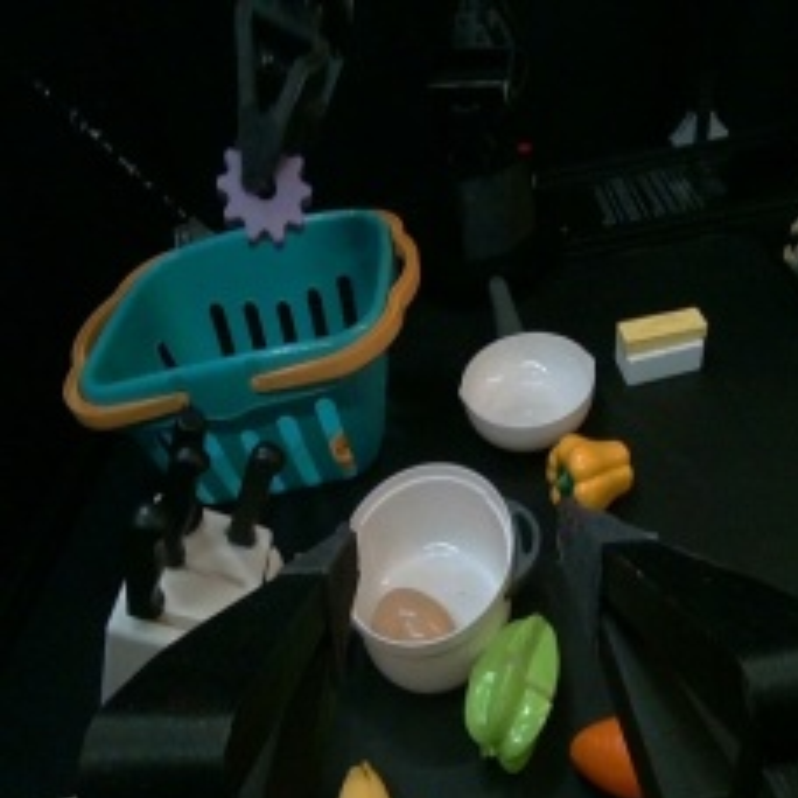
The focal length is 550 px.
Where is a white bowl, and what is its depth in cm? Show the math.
Pixel: (530, 390)
Endpoints: (473, 430), (553, 332)
Size in the image = sqrt((553 - 473)^2 + (430 - 332)^2) = 127 px
True size ≈ 11.6 cm
Distance from the camera = focal length * true size / size in the image = 550 * 11.6 / 127 = 50.2 cm
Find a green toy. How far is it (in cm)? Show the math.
Pixel: (509, 684)
Endpoints: (472, 669), (552, 705)
Size in the image = sqrt((552 - 472)^2 + (705 - 669)^2) = 88 px
True size ≈ 4.8 cm
Distance from the camera = focal length * true size / size in the image = 550 * 4.8 / 88 = 30.0 cm
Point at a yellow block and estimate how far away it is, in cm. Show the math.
Pixel: (656, 341)
Endpoints: (618, 355), (704, 337)
Size in the image = sqrt((704 - 618)^2 + (355 - 337)^2) = 88 px
True size ≈ 7.7 cm
Distance from the camera = focal length * true size / size in the image = 550 * 7.7 / 88 = 48.1 cm
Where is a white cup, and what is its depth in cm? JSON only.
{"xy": [432, 565], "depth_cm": 41.4}
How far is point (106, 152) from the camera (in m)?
0.65
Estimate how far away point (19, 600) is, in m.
0.46
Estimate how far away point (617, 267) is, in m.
0.62
